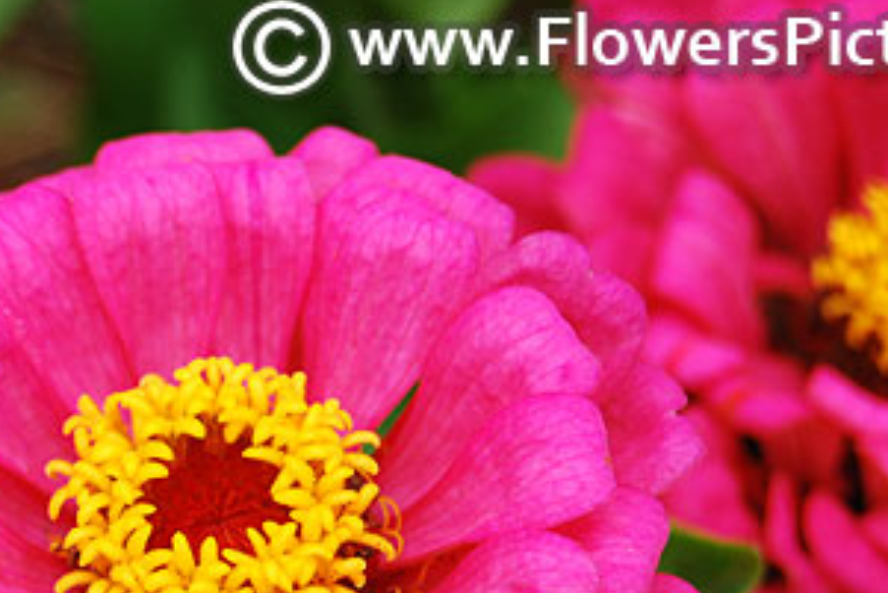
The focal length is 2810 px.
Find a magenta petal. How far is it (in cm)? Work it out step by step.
Position in the image: (367, 305)
Opposite edges: (349, 414), (408, 196)
Size in the image = sqrt((408 - 349)^2 + (414 - 196)^2) = 226 px
True size: about 1.9 cm
Distance from the camera = focal length * true size / size in the image = 2810 * 1.9 / 226 = 23.6 cm
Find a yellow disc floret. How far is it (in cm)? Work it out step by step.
Position in the image: (216, 508)
Opposite edges: (51, 514), (376, 500)
Size in the image = sqrt((376 - 51)^2 + (514 - 500)^2) = 325 px
True size: about 2.7 cm
Distance from the camera = focal length * true size / size in the image = 2810 * 2.7 / 325 = 23.3 cm
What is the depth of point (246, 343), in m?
0.24
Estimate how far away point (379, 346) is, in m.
0.23
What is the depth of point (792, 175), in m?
0.28
